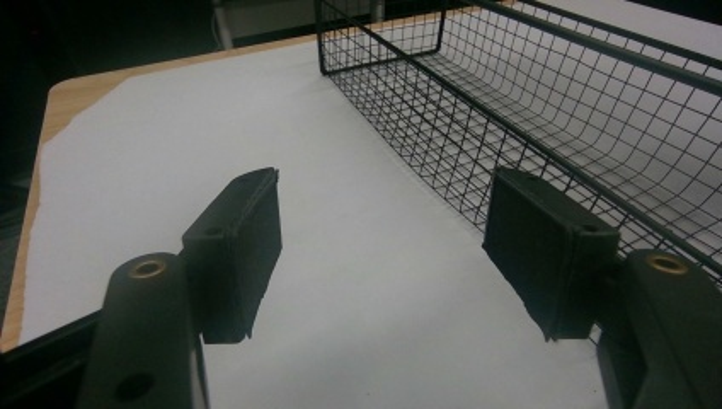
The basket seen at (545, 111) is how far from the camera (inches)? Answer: It's 13.5 in away.
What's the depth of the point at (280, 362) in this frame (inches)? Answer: I'd say 6.6 in.
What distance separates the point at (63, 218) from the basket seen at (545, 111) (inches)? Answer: I get 15.4 in.
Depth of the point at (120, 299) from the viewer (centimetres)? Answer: I'd estimate 6.2 cm.
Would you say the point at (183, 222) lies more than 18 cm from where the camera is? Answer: Yes.
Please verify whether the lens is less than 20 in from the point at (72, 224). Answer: Yes.
